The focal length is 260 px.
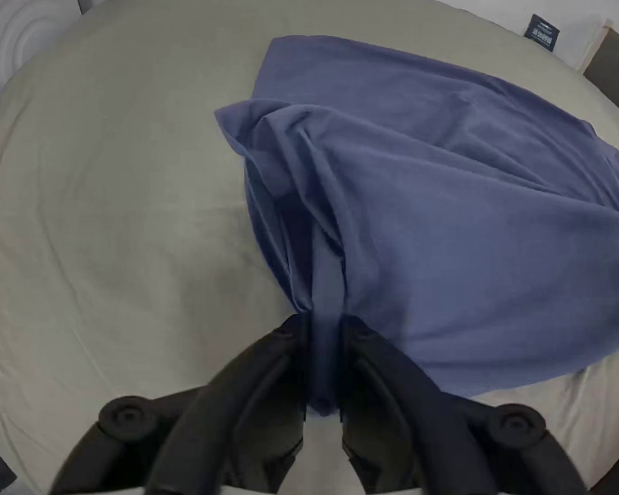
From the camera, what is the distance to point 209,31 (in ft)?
0.78

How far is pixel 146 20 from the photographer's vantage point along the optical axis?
27.6cm

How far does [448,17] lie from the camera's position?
37.5 cm

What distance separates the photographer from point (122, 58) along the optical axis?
0.22 meters

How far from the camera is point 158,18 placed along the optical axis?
0.899ft
